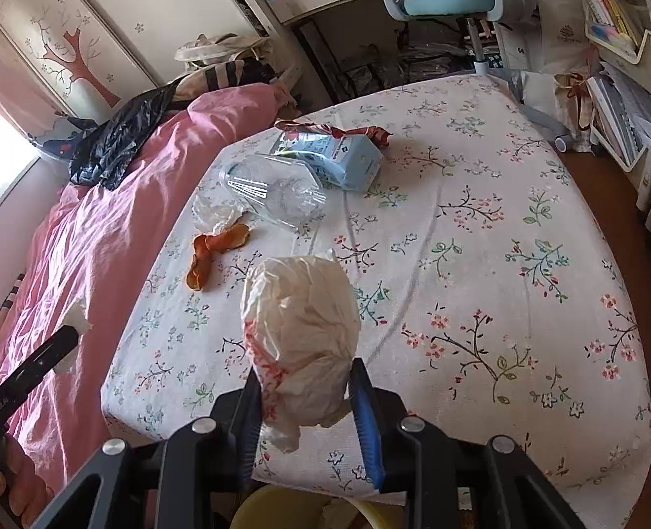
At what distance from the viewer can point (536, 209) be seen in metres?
0.192

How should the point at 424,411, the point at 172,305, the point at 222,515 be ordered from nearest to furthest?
1. the point at 424,411
2. the point at 172,305
3. the point at 222,515

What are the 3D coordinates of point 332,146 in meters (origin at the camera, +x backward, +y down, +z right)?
(-0.265, -0.108, 0.008)

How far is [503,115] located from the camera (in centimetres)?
27.8

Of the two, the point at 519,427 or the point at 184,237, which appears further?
the point at 184,237

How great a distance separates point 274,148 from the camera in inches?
12.86

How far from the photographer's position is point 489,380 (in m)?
0.140

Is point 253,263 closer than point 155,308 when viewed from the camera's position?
Yes

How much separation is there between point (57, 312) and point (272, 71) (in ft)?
3.418

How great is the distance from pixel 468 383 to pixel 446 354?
2.2cm

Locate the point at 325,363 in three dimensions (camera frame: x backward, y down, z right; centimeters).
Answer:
(-10.4, 3.5, 0.0)

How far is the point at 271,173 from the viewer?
291 millimetres

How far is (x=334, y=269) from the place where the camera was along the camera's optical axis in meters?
0.122

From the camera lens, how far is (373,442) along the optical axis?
0.067m

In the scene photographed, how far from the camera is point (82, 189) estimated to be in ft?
3.245

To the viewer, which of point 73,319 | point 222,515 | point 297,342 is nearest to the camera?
point 297,342

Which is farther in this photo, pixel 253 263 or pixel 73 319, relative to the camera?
pixel 253 263

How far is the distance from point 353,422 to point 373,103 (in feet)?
1.388

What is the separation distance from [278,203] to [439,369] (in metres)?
0.197

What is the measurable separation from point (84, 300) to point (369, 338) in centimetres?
41.3

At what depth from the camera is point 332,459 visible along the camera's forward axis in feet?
0.484

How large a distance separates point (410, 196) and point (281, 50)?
1101 mm

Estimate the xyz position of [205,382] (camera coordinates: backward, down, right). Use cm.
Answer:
(-22.2, 9.5, -9.8)
